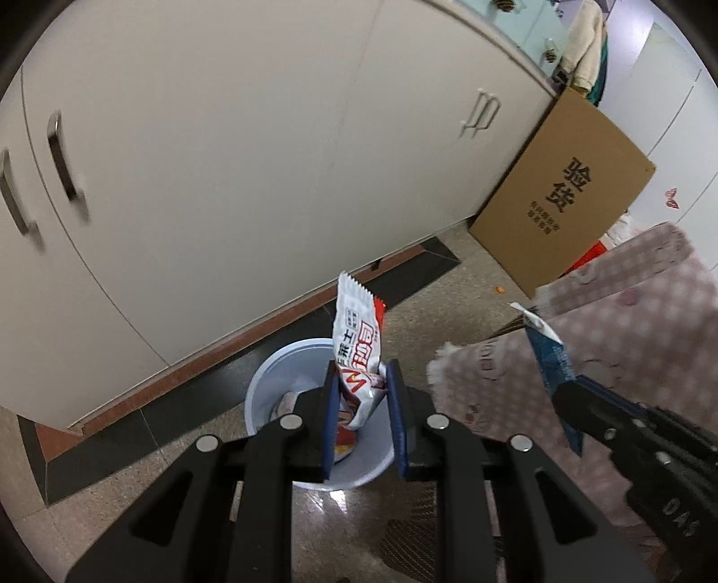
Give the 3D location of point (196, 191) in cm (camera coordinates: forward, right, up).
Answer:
(26.8, -19.6, 12.9)

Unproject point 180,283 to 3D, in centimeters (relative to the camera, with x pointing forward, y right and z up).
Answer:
(36.0, -27.9, 2.5)

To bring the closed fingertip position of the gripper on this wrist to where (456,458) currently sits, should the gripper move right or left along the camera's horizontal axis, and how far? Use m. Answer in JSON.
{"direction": "right", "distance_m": 0.025}

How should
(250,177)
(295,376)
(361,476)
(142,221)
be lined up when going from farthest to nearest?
1. (295,376)
2. (361,476)
3. (250,177)
4. (142,221)

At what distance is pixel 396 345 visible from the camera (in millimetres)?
781

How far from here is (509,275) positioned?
1.12m

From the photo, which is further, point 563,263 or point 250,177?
point 563,263

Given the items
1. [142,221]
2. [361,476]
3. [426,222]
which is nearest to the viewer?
[142,221]

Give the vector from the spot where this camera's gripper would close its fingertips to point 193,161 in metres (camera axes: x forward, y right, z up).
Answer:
(0.102, -0.184, 0.186)

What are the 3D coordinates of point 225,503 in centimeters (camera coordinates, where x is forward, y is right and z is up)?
(5.2, -3.6, -5.5)

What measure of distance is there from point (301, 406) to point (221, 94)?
285 mm

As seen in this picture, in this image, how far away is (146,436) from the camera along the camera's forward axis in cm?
45.0

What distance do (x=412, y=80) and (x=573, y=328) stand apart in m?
0.40

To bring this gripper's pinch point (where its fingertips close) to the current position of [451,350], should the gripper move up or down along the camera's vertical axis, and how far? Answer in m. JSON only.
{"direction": "down", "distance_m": 0.040}

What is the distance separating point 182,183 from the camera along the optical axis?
24.3 centimetres

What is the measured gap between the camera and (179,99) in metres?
0.16

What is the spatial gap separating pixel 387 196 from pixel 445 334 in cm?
48.6

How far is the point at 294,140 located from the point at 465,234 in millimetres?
1044

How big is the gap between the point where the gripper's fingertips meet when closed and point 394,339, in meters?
0.67

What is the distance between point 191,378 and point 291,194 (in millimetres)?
507

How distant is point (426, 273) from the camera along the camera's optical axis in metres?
0.97

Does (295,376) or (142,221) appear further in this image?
(295,376)

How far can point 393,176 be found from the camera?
1.703 ft

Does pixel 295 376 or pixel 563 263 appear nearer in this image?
pixel 295 376

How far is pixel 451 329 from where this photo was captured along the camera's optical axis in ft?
2.84

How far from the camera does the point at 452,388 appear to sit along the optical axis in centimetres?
40.6

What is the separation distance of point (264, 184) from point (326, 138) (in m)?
0.11
